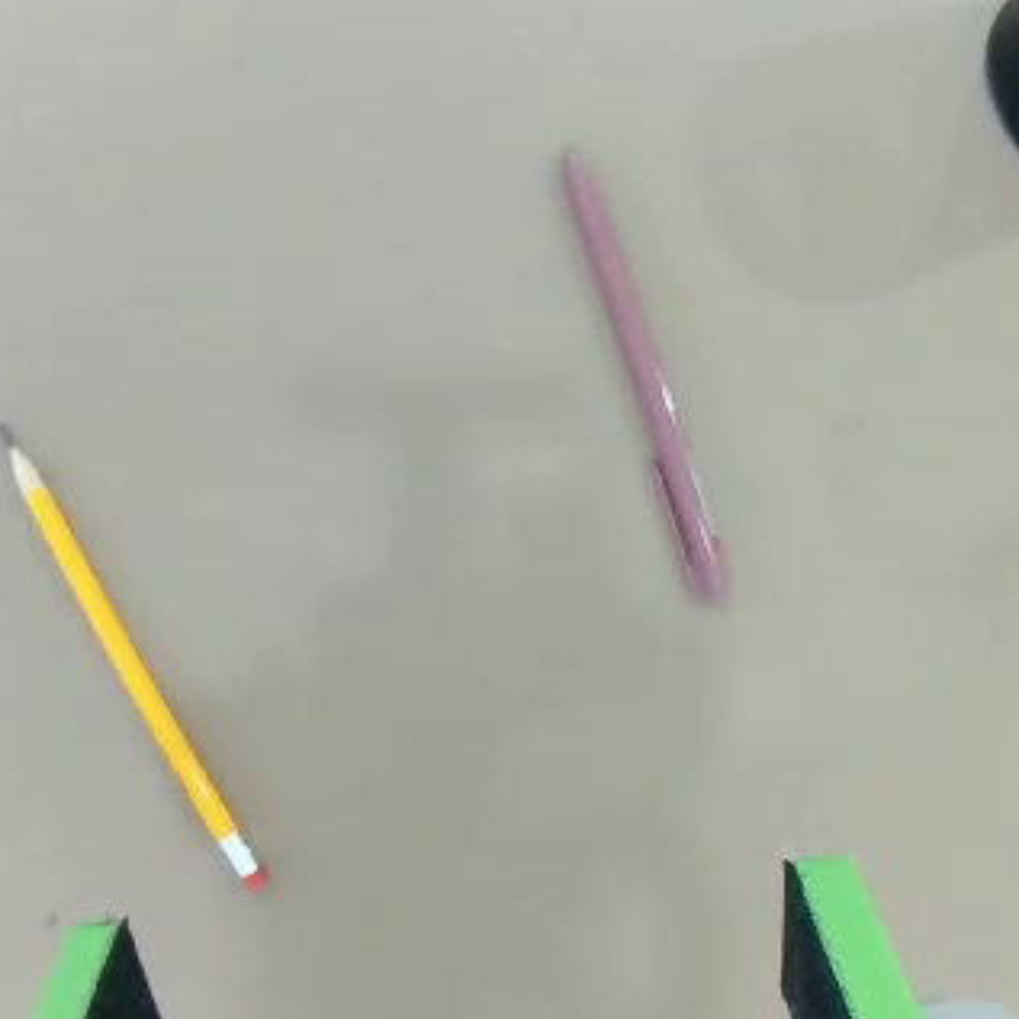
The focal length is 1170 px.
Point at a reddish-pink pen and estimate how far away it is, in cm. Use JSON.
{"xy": [599, 236], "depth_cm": 33.7}
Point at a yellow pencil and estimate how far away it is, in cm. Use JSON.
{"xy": [46, 515], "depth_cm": 33.9}
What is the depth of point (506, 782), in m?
0.349
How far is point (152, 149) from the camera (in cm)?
33.8
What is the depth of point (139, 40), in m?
0.336
